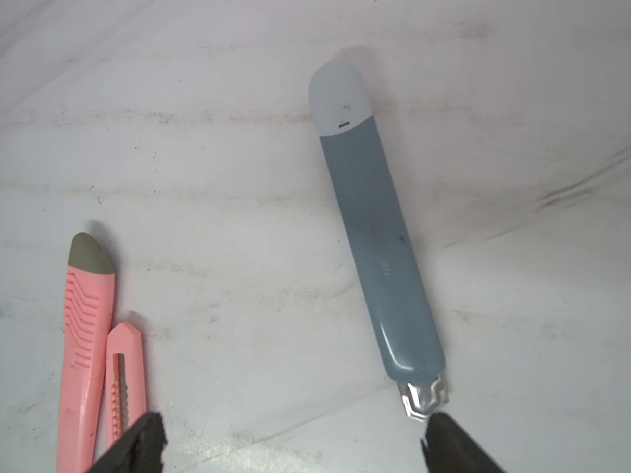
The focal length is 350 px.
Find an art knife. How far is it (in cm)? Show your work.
Location: (381, 241)
Edge pixels: (350, 248), (407, 231)
Span in pixels = √((407 − 350)² + (248 − 231)²) = 59 px
Actual span ≈ 2.7 cm
Depth = focal length × actual span / span in pixels = 350 × 2.7 / 59 = 16.0 cm
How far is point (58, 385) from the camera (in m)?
0.24
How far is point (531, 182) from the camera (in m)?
0.16
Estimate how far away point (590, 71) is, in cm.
15.1
